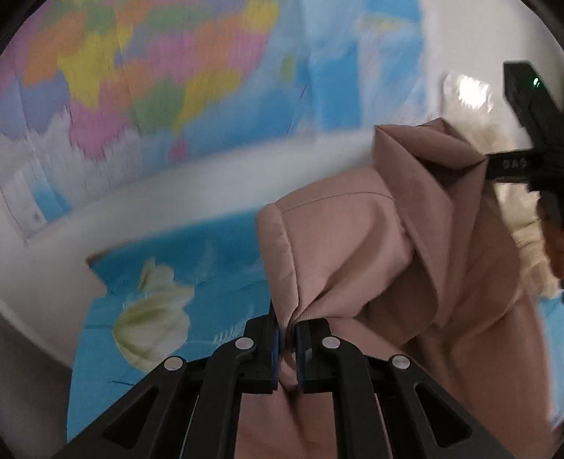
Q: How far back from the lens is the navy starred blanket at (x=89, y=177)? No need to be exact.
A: I don't see any navy starred blanket in this image.
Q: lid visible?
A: Nope.
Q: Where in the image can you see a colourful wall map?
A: (x=153, y=73)
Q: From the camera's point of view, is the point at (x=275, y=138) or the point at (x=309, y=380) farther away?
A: The point at (x=275, y=138).
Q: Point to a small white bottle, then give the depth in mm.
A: This photo doesn't show any small white bottle.
